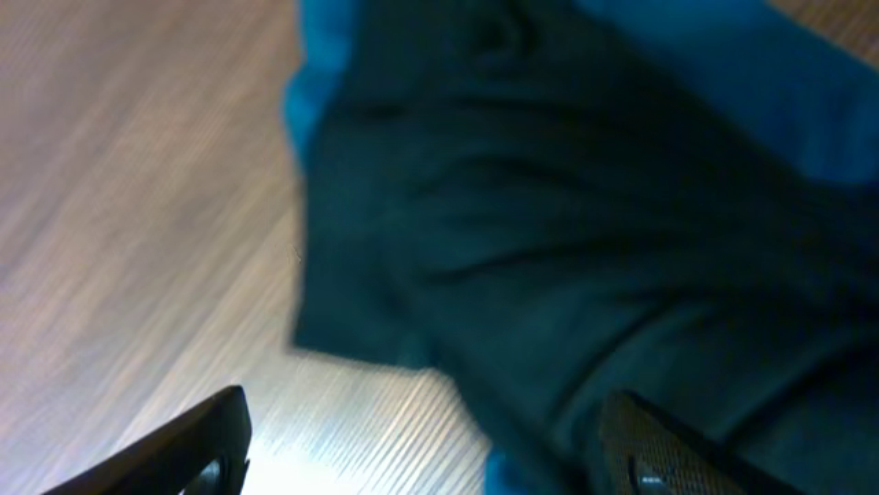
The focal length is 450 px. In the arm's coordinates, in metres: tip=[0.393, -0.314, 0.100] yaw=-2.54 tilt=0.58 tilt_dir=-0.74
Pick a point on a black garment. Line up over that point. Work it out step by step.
Black garment: pixel (572, 249)
Spot straight below the gripper: (467, 360)
Error right in the picture ~ 0.041 m
Error up in the picture ~ 0.044 m
Picture right, in the arm's axes = (cos(yaw), sin(yaw)) = (cos(-2.54), sin(-2.54)) = (-0.824, -0.566)
Picture up, in the arm's axes = (-sin(yaw), cos(yaw)) = (0.566, -0.824)
Move = error right * picture right + error up * picture up = 0.041 * (-0.824, -0.566) + 0.044 * (0.566, -0.824) = (-0.009, -0.059) m
Goal = tip + move = (0.393, -0.314) + (-0.009, -0.059) = (0.384, -0.373) m
Distance to move = sqrt((-0.009)**2 + (-0.059)**2) = 0.060 m
Lined up before the move (within 0.02 m)? 0.060 >= 0.02, so no
